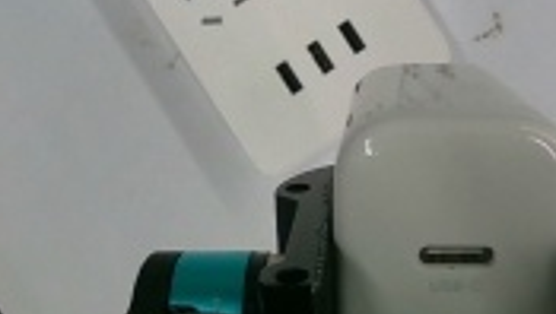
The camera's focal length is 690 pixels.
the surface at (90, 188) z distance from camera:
0.30 m
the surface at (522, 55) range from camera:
0.28 m
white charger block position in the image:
(455, 296)
